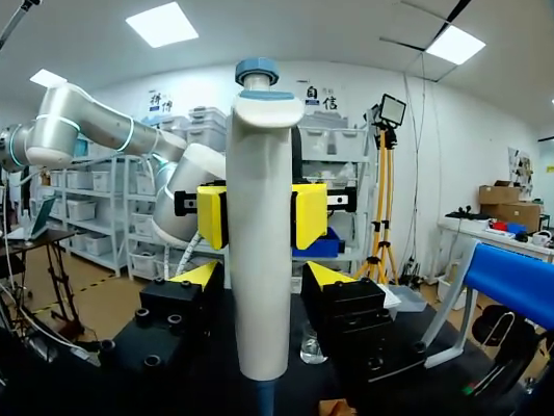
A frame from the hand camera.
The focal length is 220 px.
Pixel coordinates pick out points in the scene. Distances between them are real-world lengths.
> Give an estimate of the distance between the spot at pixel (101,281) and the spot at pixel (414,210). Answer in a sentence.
The real-world distance between the spot at pixel (101,281) and the spot at pixel (414,210) is approximately 3.6m.
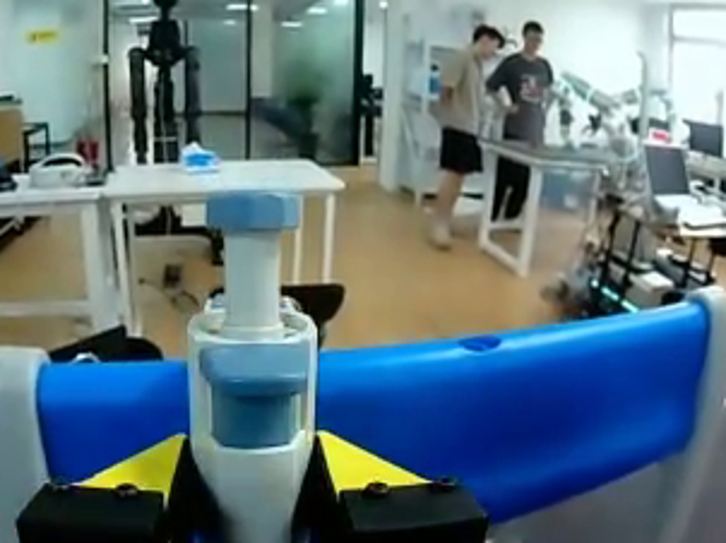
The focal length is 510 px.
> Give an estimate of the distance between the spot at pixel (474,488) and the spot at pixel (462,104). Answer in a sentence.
The real-world distance between the spot at pixel (474,488) and the spot at pixel (462,104) is approximately 3.5m.
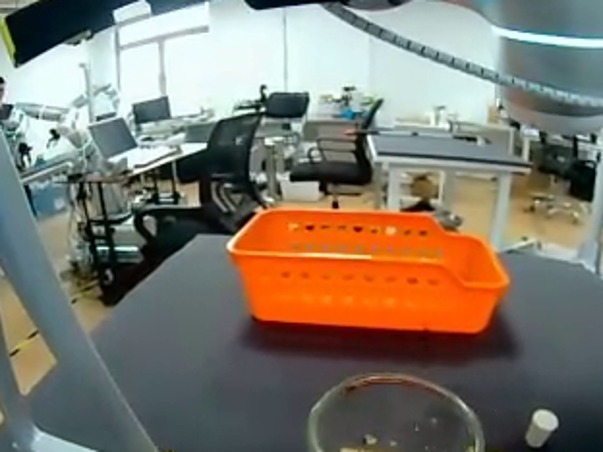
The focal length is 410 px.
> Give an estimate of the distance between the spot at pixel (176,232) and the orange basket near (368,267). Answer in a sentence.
The real-world distance between the spot at pixel (176,232) and the orange basket near (368,267) is approximately 1.3m.
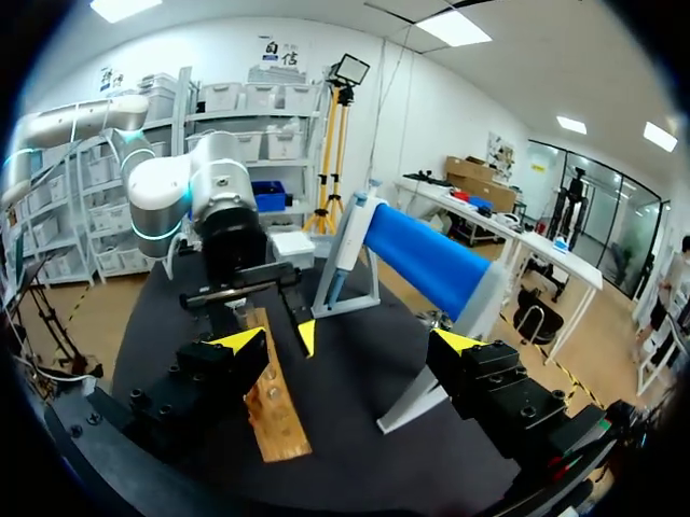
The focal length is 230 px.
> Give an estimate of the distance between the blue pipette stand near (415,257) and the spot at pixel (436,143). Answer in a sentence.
The real-world distance between the blue pipette stand near (415,257) and the spot at pixel (436,143) is approximately 3.2m.
